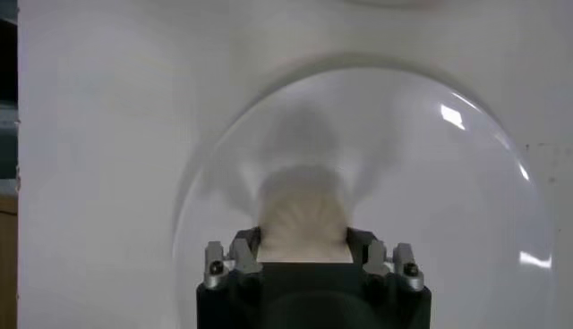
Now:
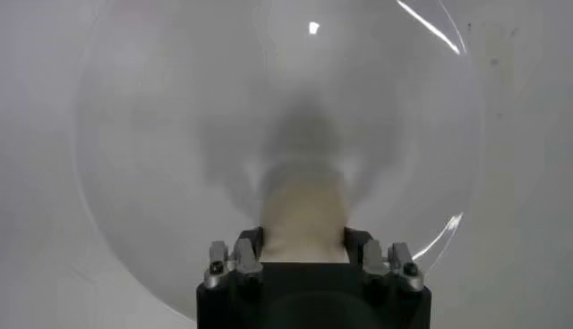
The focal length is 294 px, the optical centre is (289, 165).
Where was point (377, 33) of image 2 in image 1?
[447, 161]
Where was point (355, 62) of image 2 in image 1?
[427, 188]
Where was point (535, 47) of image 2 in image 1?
out of view
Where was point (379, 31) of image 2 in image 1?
[449, 160]
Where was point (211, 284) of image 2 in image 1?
on the gripper
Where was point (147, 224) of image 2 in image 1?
out of view
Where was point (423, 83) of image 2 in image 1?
[490, 206]
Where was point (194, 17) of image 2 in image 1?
[282, 154]
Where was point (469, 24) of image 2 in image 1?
[529, 146]
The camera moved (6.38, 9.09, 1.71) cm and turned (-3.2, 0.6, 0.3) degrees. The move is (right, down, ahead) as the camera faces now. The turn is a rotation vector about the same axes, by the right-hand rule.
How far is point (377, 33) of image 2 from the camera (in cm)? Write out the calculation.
Match in image 1: (447, 161)
Lens distortion: small
Corrected for the turn = (447, 161) rotated by (3.2, -0.6, -0.3) degrees = (443, 144)
Disparity in y = 144 - 33 = 111 px
Pixels from centre = 144 - 165 = -21 px
Depth = (focal length * move down - pixels from centre * move ahead) / disparity = (294 * 9.09 - (-21) * 1.71) / 111 = (2672.46 - (-35.91)) / 111 = 2708.37 / 111 = 24.4 cm
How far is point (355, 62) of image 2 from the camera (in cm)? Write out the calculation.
Match in image 1: (427, 188)
Lens distortion: small
Corrected for the turn = (427, 188) rotated by (3.2, -0.6, -0.3) degrees = (423, 171)
Disparity in y = 171 - 62 = 109 px
Pixels from centre = 171 - 165 = 6 px
Depth = (focal length * move down - pixels from centre * move ahead) / disparity = (294 * 9.09 - 6 * 1.71) / 109 = (2672.46 - 10.26) / 109 = 2662.2 / 109 = 24.4 cm
